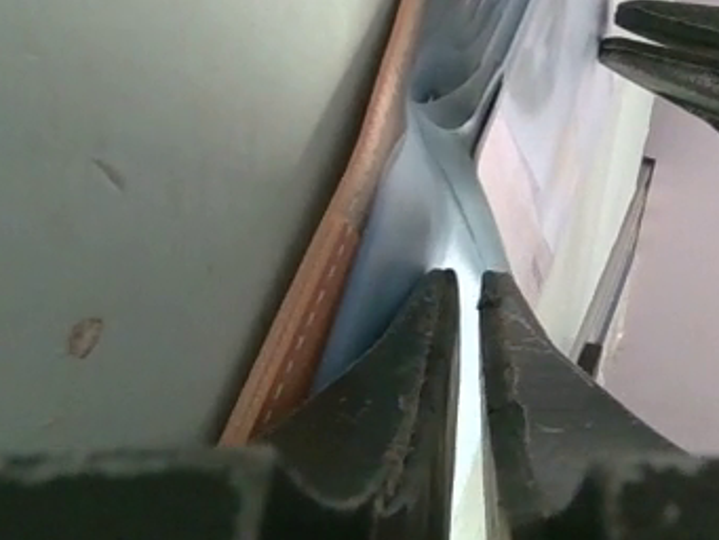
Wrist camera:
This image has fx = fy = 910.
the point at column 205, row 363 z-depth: 0.10 m.
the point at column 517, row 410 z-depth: 0.09 m.
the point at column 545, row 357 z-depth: 0.10 m.
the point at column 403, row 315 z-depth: 0.12 m.
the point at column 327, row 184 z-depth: 0.12 m.
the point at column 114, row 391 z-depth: 0.09 m.
